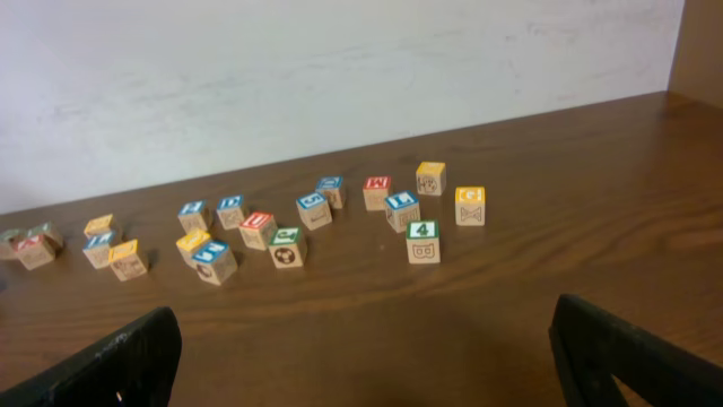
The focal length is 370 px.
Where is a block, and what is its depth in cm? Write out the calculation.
Location: (470, 198)
Endpoints: (470, 187), (470, 225)
Size in the image = 225 − 187 = 38 px
Real size ≈ 4.1 cm
Distance from the camera = focal length × real size ÷ size in the image = 370 × 4.1 ÷ 38 = 39.9 cm
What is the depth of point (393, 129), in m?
0.61
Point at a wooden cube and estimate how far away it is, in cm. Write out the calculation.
Location: (433, 170)
Endpoints: (430, 162), (430, 195)
Size in the image = 195 − 162 = 33 px
Real size ≈ 4.0 cm
Distance from the camera = focal length × real size ÷ size in the image = 370 × 4.0 ÷ 33 = 44.8 cm
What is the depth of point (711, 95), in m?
0.53
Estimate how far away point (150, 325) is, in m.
0.08
